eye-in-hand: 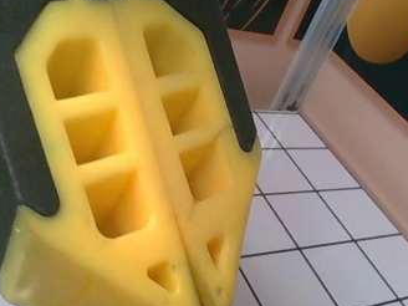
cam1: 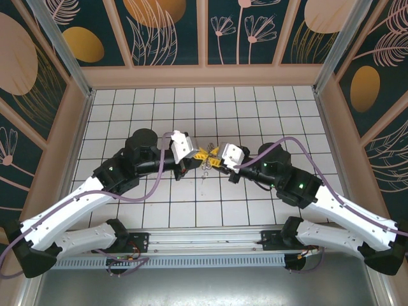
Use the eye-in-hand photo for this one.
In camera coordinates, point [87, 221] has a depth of 3 inches.
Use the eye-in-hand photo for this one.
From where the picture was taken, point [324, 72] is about 37 inches away.
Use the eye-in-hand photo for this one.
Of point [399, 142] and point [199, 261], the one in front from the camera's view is point [199, 261].
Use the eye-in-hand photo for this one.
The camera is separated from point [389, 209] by 30 inches.
